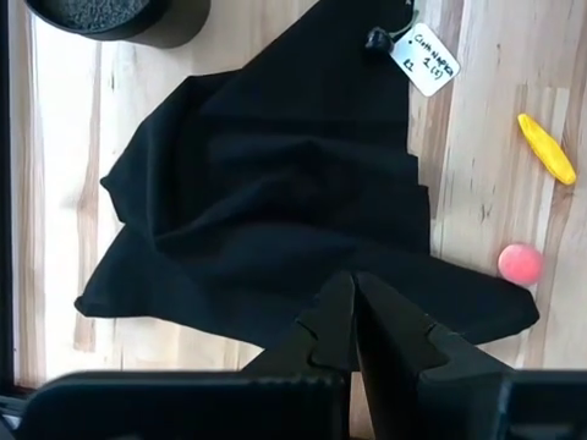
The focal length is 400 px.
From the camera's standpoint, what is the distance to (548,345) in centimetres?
31.6

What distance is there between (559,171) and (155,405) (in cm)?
33.7

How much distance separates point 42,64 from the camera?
0.387 m

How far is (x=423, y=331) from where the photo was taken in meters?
0.069

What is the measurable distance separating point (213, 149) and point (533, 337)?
0.312 m

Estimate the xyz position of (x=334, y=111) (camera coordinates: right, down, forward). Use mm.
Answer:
(34, -88, 322)

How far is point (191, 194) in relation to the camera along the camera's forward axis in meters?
0.329

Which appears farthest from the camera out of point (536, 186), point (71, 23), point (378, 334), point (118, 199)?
point (118, 199)

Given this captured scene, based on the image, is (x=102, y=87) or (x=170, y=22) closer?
(x=170, y=22)

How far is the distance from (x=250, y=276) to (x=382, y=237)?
0.113m

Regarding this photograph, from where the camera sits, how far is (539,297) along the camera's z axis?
1.027 ft

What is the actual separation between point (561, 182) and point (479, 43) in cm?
12.9

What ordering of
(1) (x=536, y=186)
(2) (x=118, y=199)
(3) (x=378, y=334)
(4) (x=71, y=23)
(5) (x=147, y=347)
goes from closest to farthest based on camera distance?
(3) (x=378, y=334) < (4) (x=71, y=23) < (1) (x=536, y=186) < (2) (x=118, y=199) < (5) (x=147, y=347)

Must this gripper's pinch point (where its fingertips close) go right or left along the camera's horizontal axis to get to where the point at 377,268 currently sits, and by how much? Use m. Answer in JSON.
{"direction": "right", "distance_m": 0.049}

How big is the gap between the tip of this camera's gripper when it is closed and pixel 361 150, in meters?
0.197

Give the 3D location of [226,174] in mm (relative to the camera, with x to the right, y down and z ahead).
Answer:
(-54, -38, 330)

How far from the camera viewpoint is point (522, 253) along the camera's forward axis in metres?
0.299

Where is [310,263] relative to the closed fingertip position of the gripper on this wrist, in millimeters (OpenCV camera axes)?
(-4, 15, 212)

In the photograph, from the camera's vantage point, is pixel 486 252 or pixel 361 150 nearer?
pixel 361 150

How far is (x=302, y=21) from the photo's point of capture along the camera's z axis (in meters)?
0.319

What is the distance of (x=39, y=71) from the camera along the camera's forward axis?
388mm

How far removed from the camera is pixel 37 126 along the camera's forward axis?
39.6 cm

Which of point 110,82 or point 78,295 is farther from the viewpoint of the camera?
point 78,295

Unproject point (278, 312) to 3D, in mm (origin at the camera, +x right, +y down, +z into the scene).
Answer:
(-13, 80, 344)

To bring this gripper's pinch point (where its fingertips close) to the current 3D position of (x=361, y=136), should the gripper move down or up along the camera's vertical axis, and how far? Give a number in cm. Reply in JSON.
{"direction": "up", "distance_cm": 8.8}

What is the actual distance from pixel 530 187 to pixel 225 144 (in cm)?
25.0

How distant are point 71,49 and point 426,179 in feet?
1.122
